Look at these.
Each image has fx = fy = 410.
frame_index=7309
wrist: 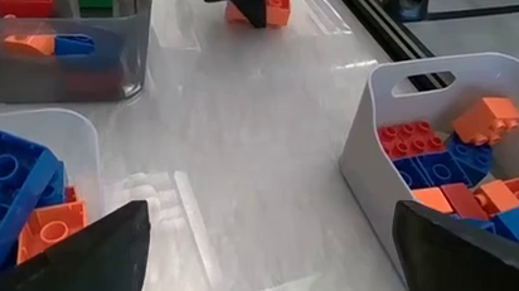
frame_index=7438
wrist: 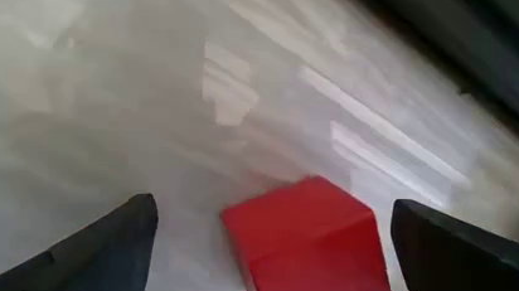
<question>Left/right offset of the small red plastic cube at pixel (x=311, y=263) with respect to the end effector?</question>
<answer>Right: 7 mm</answer>
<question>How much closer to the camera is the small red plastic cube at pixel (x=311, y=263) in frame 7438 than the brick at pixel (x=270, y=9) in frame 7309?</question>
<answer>333 mm</answer>
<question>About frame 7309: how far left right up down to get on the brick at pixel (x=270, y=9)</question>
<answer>Right: 29 mm and up: 48 mm</answer>
